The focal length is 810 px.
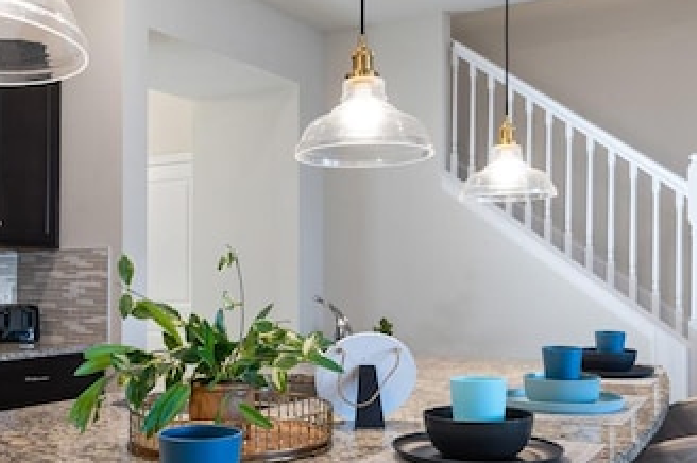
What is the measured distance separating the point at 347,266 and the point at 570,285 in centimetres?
141

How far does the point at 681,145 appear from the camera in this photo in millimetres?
5398

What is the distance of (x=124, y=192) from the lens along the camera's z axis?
373 centimetres

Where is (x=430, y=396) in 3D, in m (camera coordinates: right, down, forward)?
(0.21, 0.43, 2.12)

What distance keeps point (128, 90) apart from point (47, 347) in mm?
1257

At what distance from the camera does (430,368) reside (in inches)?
109

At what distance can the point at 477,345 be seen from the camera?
4802 millimetres

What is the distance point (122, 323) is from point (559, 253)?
96.8 inches

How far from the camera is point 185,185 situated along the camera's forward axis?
606 cm

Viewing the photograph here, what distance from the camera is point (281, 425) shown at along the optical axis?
1.48 m

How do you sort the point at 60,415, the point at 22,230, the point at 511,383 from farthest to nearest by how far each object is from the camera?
1. the point at 22,230
2. the point at 511,383
3. the point at 60,415

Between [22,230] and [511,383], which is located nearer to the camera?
[511,383]

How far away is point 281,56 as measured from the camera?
496cm

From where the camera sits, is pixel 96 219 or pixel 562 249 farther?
pixel 562 249

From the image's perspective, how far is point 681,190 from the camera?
14.6 feet

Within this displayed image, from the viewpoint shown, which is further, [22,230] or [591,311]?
[591,311]

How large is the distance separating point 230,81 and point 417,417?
11.5 ft

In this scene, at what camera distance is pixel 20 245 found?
3.75 metres

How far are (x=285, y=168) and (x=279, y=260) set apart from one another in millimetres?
582

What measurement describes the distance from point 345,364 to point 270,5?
3.55 meters

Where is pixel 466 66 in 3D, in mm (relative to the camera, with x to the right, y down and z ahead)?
(757, -1068, 5437)

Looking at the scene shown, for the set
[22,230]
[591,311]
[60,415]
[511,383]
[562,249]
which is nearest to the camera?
[60,415]

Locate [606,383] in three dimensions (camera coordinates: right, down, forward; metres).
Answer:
(0.75, 0.45, 2.41)
